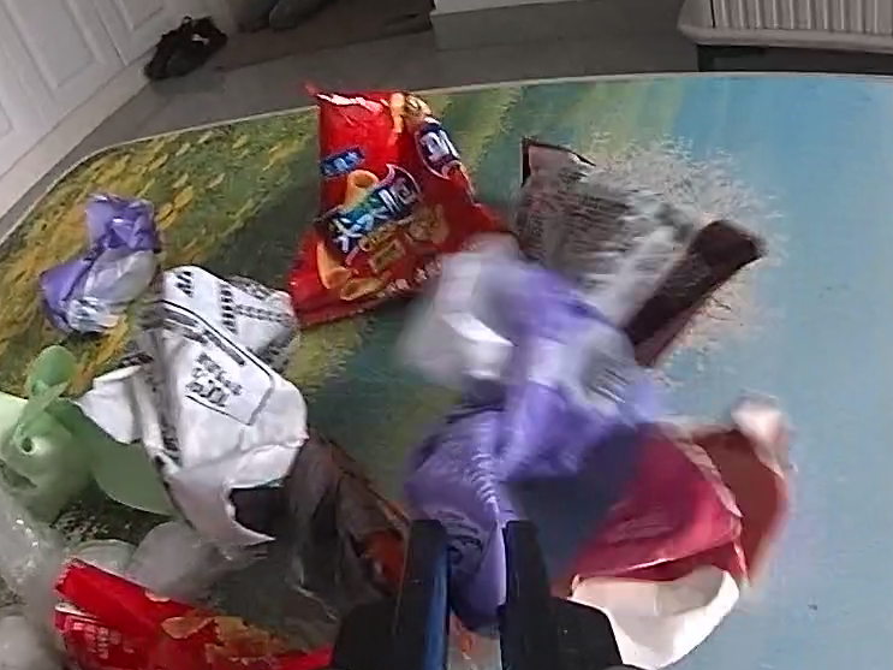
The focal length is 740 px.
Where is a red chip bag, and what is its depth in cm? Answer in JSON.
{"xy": [380, 224], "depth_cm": 24.7}
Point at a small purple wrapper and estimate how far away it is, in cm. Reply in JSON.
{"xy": [102, 266], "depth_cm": 27.9}
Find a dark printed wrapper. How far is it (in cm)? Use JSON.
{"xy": [601, 230], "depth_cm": 19.7}
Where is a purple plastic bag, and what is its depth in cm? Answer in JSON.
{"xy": [542, 409], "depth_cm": 13.7}
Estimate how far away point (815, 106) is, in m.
0.264
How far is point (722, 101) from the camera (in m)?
0.281
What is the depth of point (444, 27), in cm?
156.8
